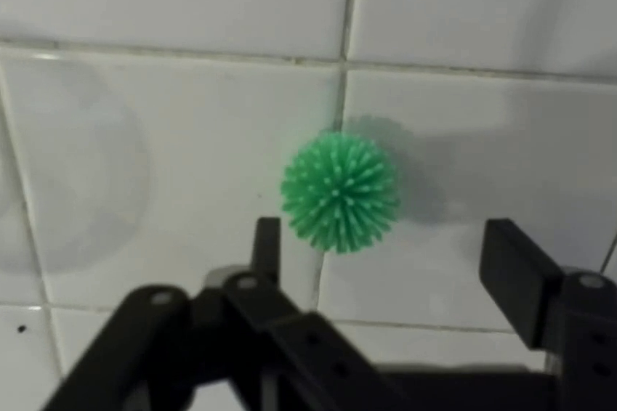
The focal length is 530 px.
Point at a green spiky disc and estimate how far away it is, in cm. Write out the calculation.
Location: (339, 179)
Edges: (334, 132), (345, 252)
Apparent size = √((345 − 334)² + (252 − 132)²) = 121 px
Actual size ≈ 4.0 cm
Depth = focal length × actual size / apparent size = 530 × 4.0 / 121 = 17.5 cm
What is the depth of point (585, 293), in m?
0.117
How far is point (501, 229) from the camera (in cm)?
15.3
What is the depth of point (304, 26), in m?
0.164
